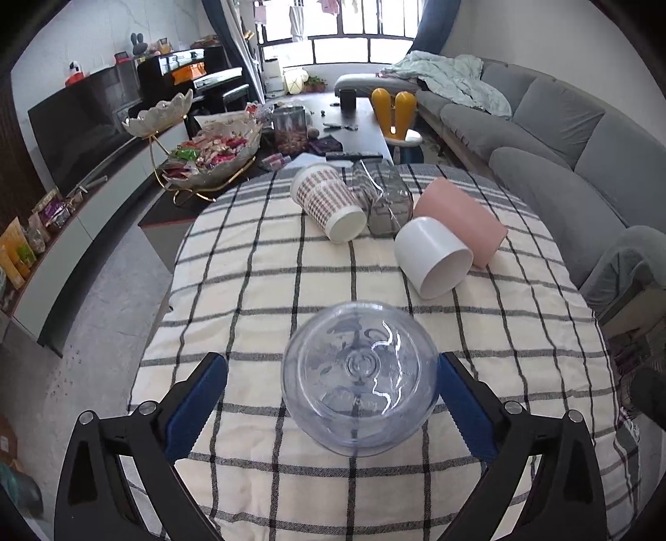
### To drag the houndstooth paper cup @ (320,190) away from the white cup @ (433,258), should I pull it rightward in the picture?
No.

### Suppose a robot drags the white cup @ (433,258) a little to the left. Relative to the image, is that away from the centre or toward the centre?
Toward the centre.

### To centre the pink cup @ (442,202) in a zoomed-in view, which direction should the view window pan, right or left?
Right.

